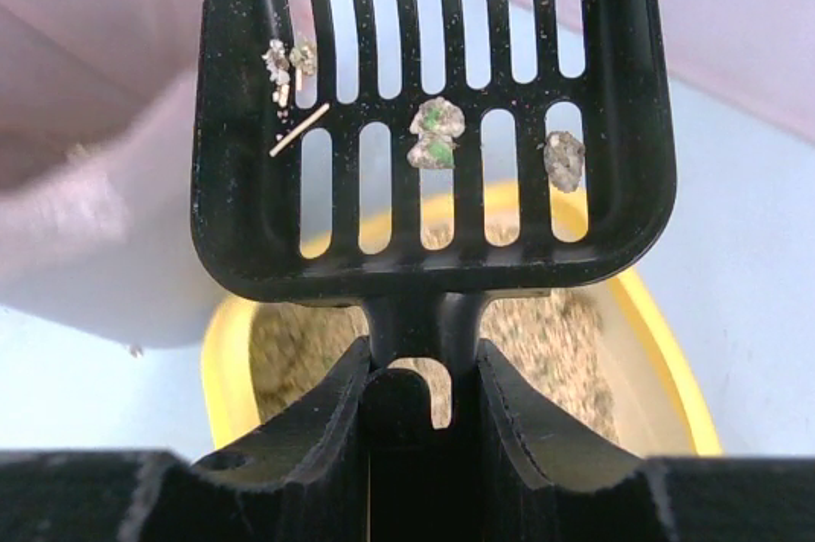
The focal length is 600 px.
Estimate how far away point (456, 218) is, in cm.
13.4
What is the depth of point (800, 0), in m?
0.45
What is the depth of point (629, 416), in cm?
43.9
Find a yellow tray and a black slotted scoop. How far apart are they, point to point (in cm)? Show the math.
Yellow tray: at (642, 393), depth ≈ 42.2 cm
Black slotted scoop: at (421, 297), depth ≈ 12.2 cm
Gap in the image plane ≈ 17.0 cm
Depth gap = 42.2 − 12.2 = 30.0 cm
Distance = √(gap in the image plane² + depth gap²) = √(17.0² + 30.0²) = 34.5 cm
